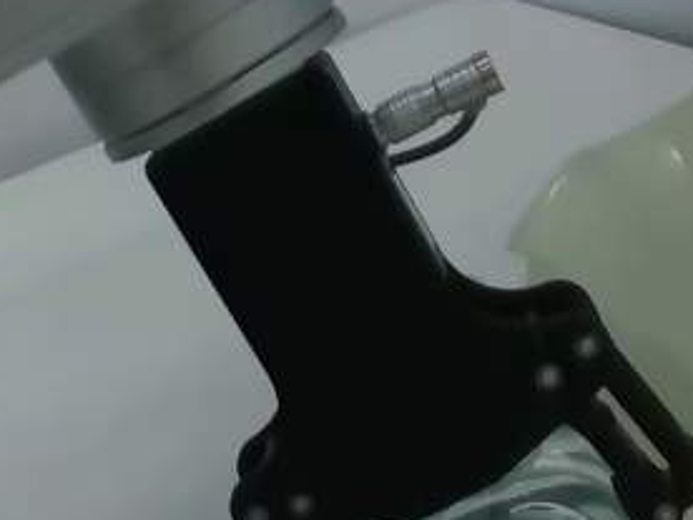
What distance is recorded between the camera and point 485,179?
69.9 centimetres

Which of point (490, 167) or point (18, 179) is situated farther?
point (18, 179)

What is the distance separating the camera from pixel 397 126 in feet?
1.031

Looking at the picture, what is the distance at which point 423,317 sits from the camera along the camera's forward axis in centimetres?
31.3

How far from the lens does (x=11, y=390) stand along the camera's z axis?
631 mm

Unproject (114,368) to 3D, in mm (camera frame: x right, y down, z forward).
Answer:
(-96, 45, 626)

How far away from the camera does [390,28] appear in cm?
92.7

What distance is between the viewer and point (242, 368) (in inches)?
23.56

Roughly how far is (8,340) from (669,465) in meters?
0.391

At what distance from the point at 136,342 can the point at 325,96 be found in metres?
0.363

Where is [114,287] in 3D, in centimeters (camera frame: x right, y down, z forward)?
(-10.7, 1.3, 69.8)

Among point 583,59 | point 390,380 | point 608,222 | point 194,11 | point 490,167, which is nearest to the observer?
point 194,11

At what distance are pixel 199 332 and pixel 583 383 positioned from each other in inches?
12.86

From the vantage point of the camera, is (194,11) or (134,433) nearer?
(194,11)

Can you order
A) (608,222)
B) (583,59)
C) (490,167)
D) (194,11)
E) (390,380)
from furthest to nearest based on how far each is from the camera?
(583,59) → (490,167) → (608,222) → (390,380) → (194,11)

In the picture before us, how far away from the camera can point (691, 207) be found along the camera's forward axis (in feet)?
1.805

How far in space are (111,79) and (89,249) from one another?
46.2 cm

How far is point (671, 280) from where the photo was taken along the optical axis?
54.1 centimetres

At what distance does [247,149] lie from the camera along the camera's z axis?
0.982 feet

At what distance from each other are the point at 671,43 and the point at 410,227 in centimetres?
51.6

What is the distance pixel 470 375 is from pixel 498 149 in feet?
1.378

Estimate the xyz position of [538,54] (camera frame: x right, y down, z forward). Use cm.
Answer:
(10.3, -11.0, 82.3)
